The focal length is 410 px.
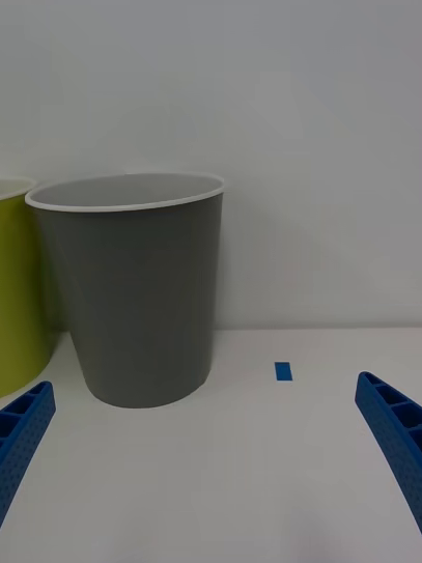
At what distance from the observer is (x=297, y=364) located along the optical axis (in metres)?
0.522

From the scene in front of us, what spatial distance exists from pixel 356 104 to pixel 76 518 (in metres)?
0.513

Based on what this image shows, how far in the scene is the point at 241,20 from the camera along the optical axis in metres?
0.446

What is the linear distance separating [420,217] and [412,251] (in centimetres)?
4.8

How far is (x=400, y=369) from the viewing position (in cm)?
50.5

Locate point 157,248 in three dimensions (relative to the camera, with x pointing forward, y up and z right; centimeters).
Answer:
(36.5, 3.0, -4.8)

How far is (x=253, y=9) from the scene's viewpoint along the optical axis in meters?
0.441

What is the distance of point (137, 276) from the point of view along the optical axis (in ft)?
1.224

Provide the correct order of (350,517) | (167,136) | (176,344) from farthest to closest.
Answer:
(167,136) → (176,344) → (350,517)

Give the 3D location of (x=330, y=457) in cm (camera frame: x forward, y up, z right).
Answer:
(38.2, -16.4, 11.1)

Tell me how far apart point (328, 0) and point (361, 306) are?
1.268 feet

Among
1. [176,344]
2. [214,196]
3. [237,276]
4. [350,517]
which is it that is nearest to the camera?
[350,517]

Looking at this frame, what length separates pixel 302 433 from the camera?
411 mm

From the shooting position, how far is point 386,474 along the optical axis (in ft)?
1.192

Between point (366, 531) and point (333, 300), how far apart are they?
324 mm

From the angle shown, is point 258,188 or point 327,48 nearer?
point 327,48

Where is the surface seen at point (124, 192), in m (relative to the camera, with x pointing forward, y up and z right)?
(0.523, 0.116, -0.111)

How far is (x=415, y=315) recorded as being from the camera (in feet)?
1.951

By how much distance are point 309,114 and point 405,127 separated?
11.7 cm

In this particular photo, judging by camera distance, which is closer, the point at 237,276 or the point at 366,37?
the point at 366,37

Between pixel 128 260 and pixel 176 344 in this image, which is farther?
pixel 176 344

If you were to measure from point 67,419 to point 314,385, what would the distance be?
28.0cm

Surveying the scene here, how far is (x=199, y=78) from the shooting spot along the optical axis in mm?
472
